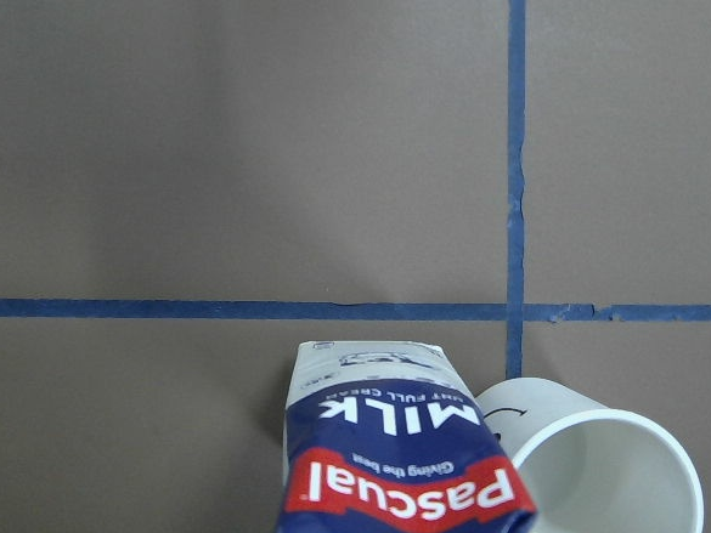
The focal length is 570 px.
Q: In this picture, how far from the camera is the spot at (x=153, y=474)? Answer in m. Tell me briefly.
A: 0.306 m from the camera.
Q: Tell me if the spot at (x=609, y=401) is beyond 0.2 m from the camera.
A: Yes
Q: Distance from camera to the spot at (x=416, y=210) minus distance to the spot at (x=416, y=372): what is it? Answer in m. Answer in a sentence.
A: It's 0.084 m farther away.
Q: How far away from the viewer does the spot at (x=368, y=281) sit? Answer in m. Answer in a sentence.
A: Its depth is about 0.316 m.
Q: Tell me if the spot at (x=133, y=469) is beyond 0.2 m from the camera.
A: Yes
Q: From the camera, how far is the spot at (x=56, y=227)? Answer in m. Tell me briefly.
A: Around 0.299 m.
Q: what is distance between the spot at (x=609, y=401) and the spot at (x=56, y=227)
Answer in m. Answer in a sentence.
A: I'd say 0.325 m.
